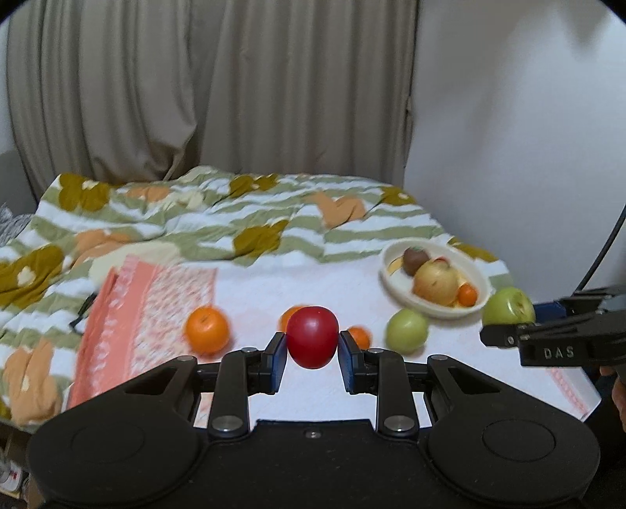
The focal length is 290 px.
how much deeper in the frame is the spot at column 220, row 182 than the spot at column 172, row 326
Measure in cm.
80.9 centimeters
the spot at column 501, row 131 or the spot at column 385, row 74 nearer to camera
the spot at column 501, row 131
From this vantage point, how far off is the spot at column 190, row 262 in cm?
77.1 centimeters
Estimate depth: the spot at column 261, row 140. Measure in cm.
136.9 centimeters
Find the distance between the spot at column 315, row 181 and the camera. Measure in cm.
132.7 centimeters
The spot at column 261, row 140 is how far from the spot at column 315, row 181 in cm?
37.1 centimeters
